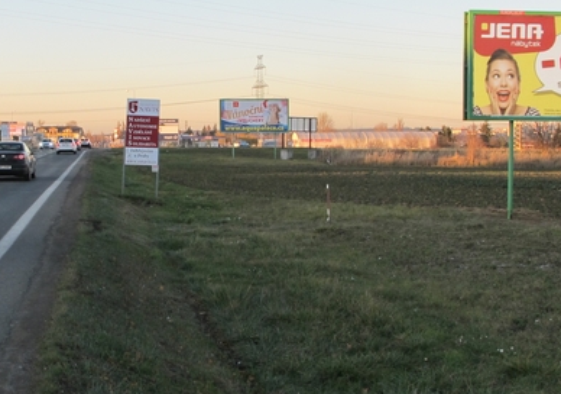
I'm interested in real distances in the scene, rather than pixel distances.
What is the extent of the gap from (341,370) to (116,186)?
82.6ft

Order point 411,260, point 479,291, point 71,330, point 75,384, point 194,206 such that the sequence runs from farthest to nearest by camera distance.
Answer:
point 194,206, point 411,260, point 479,291, point 71,330, point 75,384

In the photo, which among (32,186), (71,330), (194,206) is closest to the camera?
(71,330)

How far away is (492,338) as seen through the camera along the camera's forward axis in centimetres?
933

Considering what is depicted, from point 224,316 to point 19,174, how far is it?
84.2 feet

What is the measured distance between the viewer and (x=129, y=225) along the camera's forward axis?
1905 cm

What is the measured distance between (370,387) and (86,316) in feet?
8.64

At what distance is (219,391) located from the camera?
7152 mm

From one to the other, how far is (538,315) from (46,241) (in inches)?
320

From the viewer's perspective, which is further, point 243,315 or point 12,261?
point 12,261

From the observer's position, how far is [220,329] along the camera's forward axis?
9921 mm

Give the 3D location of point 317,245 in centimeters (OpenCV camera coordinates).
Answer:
(62, 83, 1620)

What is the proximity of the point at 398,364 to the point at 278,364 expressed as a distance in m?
1.06

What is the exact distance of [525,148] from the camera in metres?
75.3

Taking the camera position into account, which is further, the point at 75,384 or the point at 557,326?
the point at 557,326

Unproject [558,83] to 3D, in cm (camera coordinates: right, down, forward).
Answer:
(657, -271, 2313)

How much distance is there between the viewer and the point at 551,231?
60.1ft

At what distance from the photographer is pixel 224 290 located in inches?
454

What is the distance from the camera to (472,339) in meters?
9.26

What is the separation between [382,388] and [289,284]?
4229 millimetres

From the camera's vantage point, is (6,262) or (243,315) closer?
(243,315)

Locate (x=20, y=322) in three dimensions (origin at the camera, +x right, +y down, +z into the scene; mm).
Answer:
(-2405, 1166, 8455)

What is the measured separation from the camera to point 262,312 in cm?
1049
